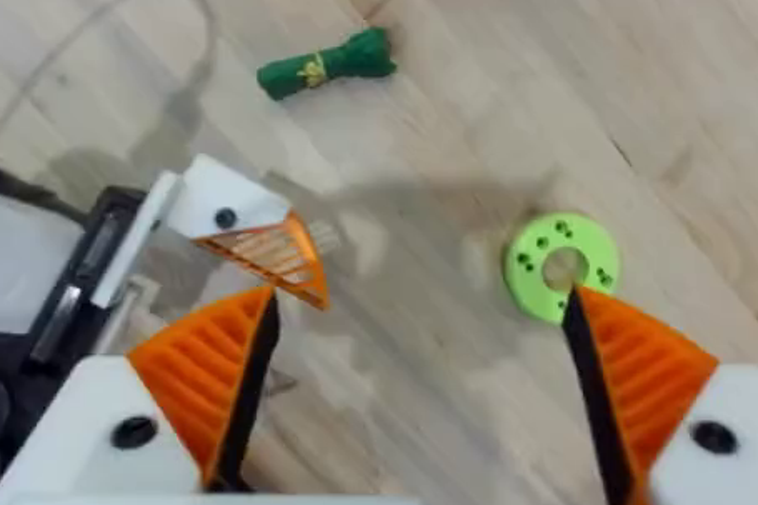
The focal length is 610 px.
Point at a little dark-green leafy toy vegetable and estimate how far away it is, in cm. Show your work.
Pixel: (327, 64)
Edges: (256, 78), (389, 49)
Size in pixels = √((389 - 256)² + (78 - 49)²) = 136 px
Real size ≈ 9.9 cm
Depth = focal length · real size / size in pixels = 610 · 9.9 / 136 = 44.4 cm
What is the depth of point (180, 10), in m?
0.450
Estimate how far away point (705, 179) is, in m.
0.496
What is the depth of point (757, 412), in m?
0.127
